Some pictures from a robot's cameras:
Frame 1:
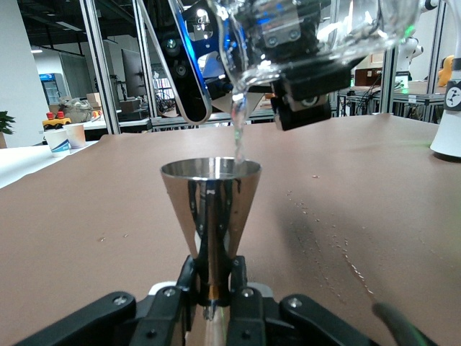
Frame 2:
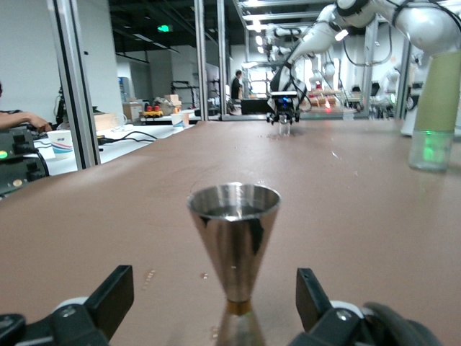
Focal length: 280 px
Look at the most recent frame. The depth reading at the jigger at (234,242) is 17.9 cm.
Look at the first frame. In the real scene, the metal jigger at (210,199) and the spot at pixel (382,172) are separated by 49.3 cm, point to point.
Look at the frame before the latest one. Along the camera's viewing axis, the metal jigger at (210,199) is 11.6 cm out.
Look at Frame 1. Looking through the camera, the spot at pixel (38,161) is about 87.0 cm away.
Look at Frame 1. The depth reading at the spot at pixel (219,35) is 18.9 cm.
